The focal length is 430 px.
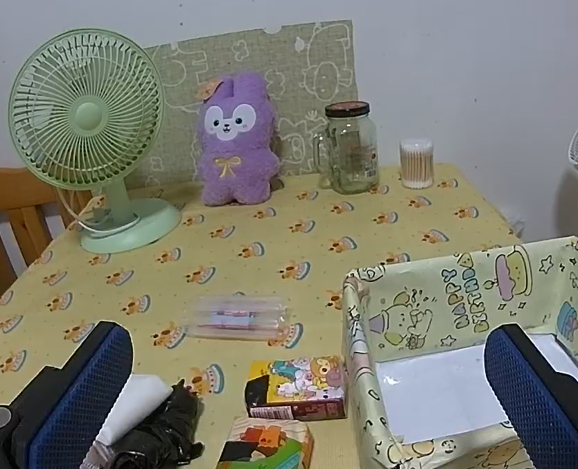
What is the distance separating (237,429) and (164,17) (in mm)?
696

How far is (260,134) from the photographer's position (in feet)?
2.273

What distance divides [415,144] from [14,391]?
2.149ft

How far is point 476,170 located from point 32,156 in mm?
783

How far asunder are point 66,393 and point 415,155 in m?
0.652

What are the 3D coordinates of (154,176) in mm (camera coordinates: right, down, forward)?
(-270, -114, 824)

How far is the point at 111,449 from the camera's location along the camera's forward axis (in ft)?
0.787

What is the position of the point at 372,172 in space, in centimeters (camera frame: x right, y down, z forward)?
(13.7, -10.2, 69.0)

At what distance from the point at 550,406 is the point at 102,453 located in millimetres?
291

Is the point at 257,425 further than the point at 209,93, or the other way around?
the point at 209,93

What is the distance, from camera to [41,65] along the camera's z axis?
446mm

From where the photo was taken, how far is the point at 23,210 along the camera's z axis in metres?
0.831

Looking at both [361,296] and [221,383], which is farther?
[221,383]

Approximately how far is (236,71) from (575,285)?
2.120 feet

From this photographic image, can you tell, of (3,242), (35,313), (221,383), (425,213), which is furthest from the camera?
(3,242)

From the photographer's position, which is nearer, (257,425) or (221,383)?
(257,425)

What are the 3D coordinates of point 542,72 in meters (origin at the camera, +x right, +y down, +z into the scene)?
(0.503, -0.316, 0.696)

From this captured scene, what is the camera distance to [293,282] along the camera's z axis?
0.485 metres

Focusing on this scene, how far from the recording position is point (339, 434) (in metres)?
0.290

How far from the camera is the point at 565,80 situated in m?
0.698

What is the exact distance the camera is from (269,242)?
1.898 ft

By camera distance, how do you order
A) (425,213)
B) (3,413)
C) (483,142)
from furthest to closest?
(483,142), (425,213), (3,413)

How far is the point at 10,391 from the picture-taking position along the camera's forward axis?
0.348 metres
